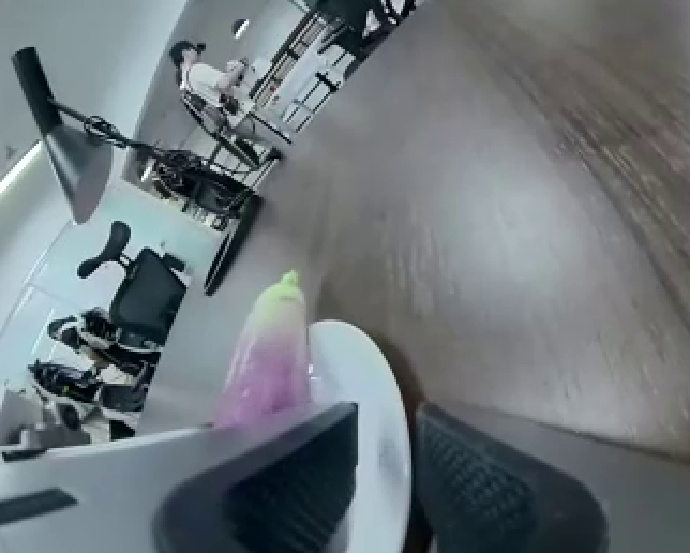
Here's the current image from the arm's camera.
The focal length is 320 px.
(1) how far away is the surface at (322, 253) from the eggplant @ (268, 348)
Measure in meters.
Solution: 0.108 m.
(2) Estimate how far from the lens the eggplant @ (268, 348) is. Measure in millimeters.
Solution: 164 mm.
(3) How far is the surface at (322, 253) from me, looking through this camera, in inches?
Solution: 10.1 in.
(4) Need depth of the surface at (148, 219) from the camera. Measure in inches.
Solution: 175.3 in.
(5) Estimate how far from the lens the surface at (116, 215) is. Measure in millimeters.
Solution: 4210 mm.
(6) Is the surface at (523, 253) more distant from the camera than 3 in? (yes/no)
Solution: Yes.
